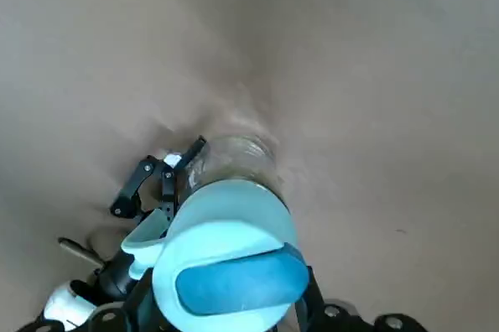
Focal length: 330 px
Is 3 inches more than the distance from the fingertips to the light-blue lid at <231, 241>? yes
